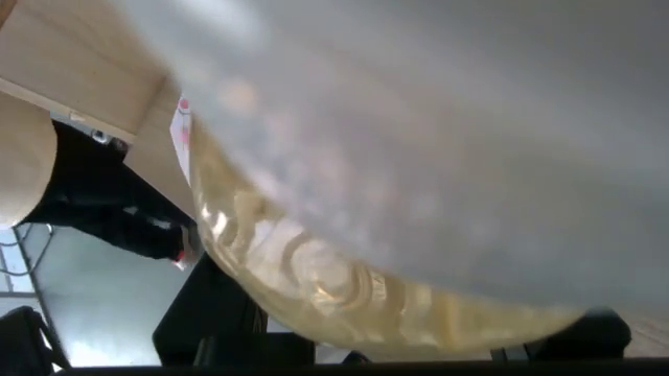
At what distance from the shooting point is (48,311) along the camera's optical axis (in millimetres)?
2178

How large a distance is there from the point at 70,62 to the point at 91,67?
32 millimetres

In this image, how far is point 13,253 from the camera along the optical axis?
2.65 metres

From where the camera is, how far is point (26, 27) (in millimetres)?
566

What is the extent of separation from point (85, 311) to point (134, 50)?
1939 mm

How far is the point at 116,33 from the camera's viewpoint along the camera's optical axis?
0.65 m

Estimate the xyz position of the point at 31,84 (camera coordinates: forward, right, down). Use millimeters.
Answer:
(598, -537, -182)

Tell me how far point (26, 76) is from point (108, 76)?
0.12 m

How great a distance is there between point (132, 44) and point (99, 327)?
5.880 feet

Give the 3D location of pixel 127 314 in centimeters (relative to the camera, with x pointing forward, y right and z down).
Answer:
(174.3, -107.4, 66.5)

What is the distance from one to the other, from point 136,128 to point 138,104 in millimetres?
53

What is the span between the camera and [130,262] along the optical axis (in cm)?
189.2

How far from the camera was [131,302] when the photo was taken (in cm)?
176.1

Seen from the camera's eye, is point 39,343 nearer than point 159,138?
Yes

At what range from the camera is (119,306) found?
1799 millimetres

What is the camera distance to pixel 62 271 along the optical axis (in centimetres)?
227.4

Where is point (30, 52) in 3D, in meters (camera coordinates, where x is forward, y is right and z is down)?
(0.580, -0.523, -0.230)

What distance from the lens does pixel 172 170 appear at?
605mm

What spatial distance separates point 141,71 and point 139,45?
0.167 ft
